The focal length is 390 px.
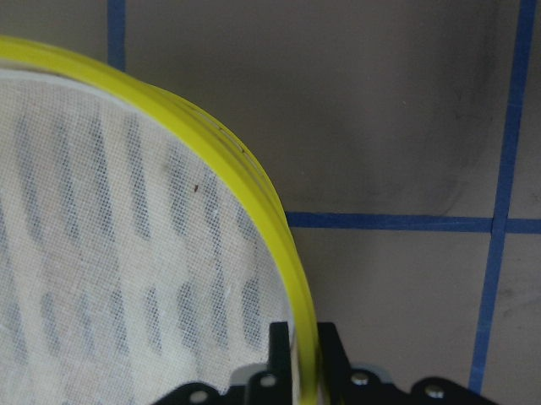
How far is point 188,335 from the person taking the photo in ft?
0.553

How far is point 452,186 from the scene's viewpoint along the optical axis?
0.247 metres

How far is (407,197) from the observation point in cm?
24.7

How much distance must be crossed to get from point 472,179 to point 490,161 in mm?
15

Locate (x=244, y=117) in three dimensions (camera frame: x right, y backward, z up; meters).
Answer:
(-0.016, -0.234, 0.052)

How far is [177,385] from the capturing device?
17.2 centimetres

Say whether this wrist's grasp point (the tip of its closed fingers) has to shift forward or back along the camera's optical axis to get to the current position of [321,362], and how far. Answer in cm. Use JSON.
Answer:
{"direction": "back", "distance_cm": 2.1}

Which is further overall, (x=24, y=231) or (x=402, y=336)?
(x=402, y=336)

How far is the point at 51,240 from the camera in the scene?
6.35 inches

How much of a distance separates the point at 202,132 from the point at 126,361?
111mm

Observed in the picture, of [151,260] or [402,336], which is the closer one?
[151,260]

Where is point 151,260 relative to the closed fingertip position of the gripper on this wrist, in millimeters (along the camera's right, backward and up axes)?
(-62, -2, 34)

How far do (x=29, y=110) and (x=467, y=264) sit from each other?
10.16 inches

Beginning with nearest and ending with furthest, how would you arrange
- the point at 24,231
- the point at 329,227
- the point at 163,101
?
1. the point at 163,101
2. the point at 24,231
3. the point at 329,227

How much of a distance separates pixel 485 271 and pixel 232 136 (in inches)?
7.37

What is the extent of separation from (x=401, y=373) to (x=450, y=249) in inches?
3.64

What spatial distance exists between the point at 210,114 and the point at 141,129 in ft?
0.278

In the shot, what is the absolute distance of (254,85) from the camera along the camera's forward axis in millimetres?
231

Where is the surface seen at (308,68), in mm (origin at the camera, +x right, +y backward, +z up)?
(22, -231, 80)

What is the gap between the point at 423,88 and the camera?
0.236 m

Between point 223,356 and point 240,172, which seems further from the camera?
point 223,356

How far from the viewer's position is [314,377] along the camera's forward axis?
0.138 metres

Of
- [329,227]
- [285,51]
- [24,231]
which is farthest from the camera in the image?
[329,227]

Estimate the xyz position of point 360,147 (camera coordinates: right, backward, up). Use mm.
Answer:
(54, -240, 35)

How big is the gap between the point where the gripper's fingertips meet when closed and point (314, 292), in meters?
0.097

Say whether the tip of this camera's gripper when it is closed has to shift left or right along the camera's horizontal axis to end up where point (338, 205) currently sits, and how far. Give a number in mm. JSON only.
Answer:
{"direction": "right", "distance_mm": 30}

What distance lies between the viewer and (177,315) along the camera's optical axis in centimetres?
16.7
